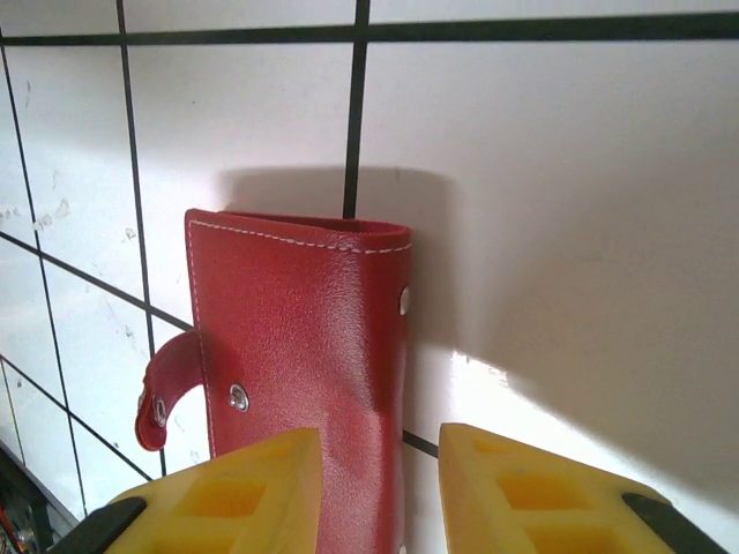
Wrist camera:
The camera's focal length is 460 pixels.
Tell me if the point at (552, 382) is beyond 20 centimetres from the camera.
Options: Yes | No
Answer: No
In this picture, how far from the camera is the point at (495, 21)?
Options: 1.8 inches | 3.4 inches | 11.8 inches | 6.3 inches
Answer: 3.4 inches
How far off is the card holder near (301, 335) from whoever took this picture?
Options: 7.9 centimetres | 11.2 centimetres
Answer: 11.2 centimetres
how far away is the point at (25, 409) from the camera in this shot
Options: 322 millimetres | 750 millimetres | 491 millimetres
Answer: 322 millimetres
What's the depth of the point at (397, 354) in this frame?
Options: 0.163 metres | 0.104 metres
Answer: 0.104 metres
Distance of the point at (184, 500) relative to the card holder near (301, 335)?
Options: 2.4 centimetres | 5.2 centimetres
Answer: 5.2 centimetres
